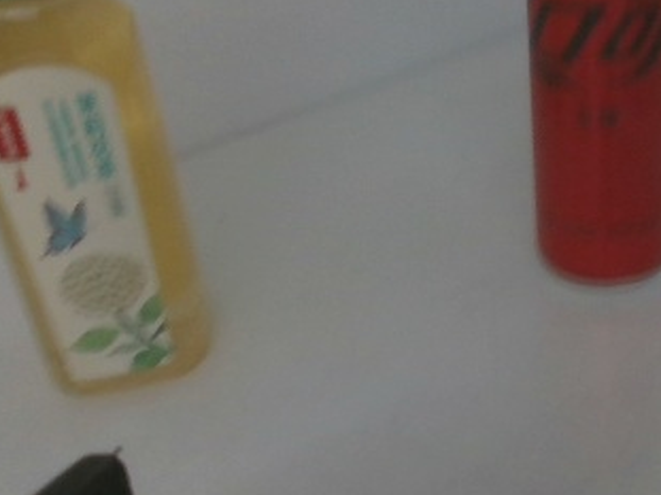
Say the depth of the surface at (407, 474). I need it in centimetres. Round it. 31
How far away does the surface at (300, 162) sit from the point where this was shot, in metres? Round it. 0.54
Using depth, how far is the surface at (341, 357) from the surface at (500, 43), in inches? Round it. 13
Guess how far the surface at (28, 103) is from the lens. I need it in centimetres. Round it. 30
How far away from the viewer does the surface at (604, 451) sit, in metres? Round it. 0.31
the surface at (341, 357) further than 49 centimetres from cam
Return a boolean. False
